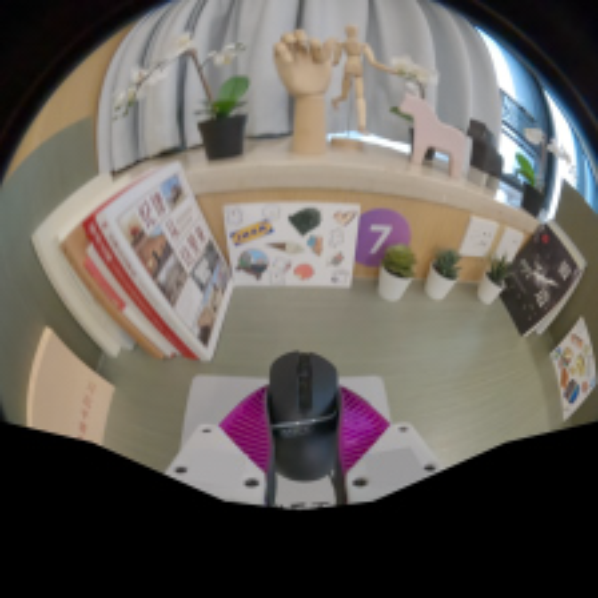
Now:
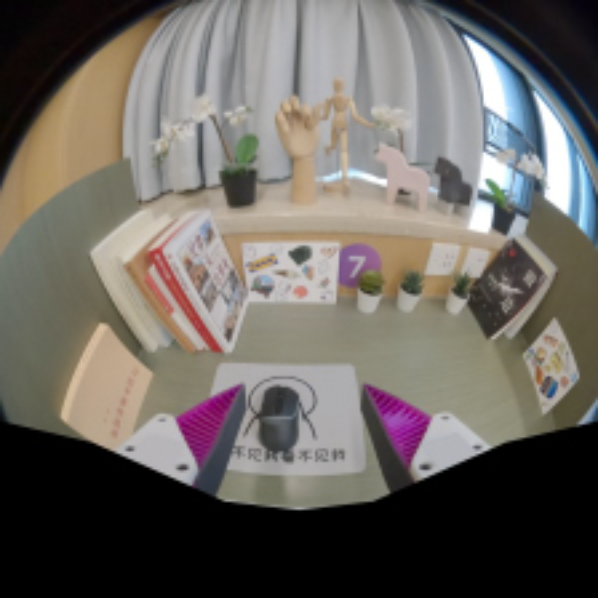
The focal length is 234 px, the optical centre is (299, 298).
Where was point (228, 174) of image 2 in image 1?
[208, 121]
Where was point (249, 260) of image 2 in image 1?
[233, 228]
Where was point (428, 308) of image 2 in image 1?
[460, 296]
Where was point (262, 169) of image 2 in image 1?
[255, 121]
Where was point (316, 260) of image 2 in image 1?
[327, 228]
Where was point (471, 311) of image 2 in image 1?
[502, 301]
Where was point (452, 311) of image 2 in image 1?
[485, 300]
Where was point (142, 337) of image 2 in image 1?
[100, 339]
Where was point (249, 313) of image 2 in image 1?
[234, 302]
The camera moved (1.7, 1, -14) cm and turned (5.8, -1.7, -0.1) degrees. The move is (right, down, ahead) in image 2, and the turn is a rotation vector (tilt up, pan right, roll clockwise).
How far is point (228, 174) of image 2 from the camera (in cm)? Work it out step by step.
In image 1: (208, 121)
Lens distortion: too large to triangulate
Depth by eye ≈ 43.2 cm
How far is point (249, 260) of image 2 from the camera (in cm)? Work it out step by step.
In image 1: (233, 228)
Lens distortion: small
With the camera's turn undone = (233, 228) rotated by (-5.8, 1.7, 0.1) degrees = (242, 253)
Shift in x = 242 - 249 = -7 px, too small to triangulate
Depth by eye ≈ 49.8 cm
